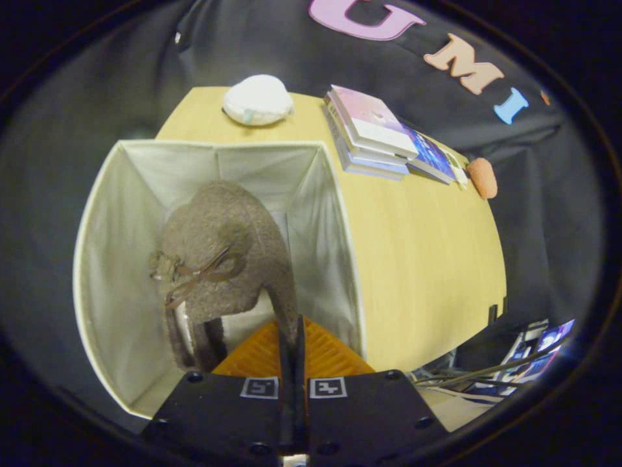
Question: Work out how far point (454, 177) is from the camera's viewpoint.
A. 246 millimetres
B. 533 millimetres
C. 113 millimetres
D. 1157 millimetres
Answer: B

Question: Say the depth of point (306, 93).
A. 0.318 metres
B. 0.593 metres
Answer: B

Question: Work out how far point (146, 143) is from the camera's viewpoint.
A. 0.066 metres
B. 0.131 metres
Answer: B

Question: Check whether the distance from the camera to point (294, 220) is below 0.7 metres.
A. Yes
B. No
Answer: A

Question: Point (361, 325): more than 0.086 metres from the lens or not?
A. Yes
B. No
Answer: A

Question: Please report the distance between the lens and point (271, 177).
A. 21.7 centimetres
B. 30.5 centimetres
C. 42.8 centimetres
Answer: A

